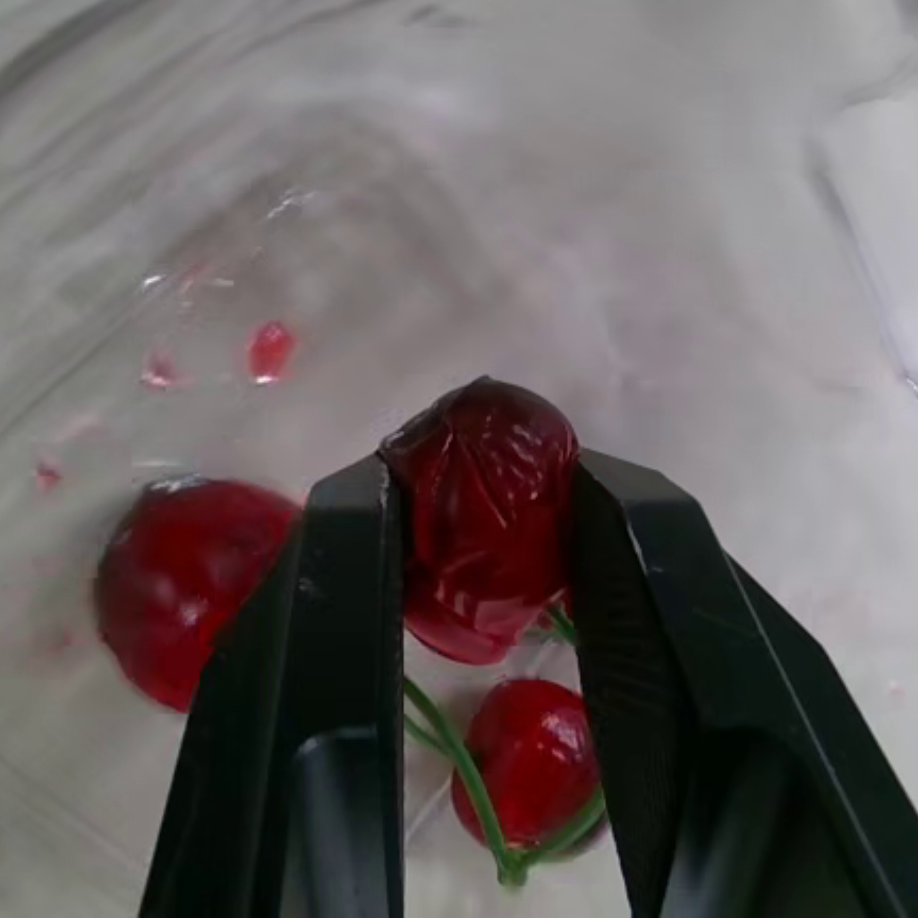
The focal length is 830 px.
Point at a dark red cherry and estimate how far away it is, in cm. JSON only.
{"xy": [479, 506], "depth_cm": 8.6}
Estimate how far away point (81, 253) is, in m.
0.116
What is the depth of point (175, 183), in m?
0.123
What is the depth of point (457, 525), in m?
0.086
